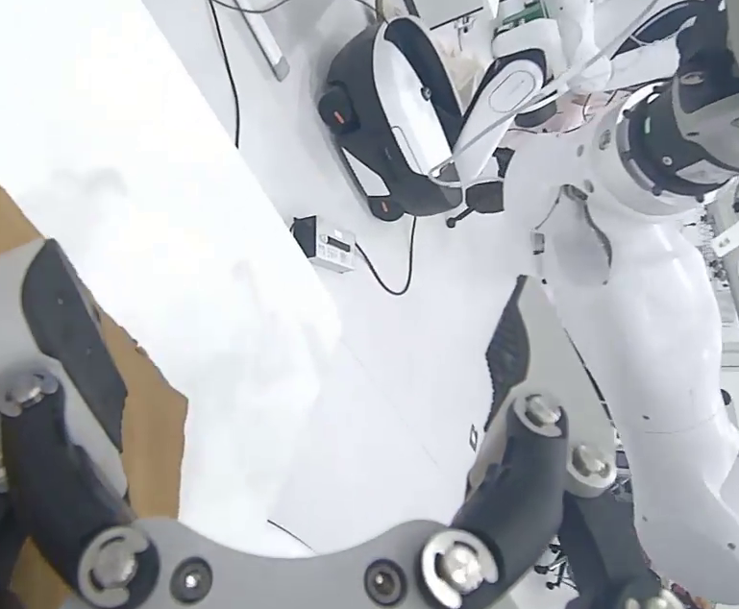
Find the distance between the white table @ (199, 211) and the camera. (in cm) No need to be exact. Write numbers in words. Thirty-three centimetres.
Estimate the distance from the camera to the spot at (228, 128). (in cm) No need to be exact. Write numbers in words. One hundred seventeen centimetres.
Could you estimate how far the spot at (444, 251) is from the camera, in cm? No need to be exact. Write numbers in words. Two hundred fifty-two centimetres.
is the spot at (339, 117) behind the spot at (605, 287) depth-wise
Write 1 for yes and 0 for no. 1
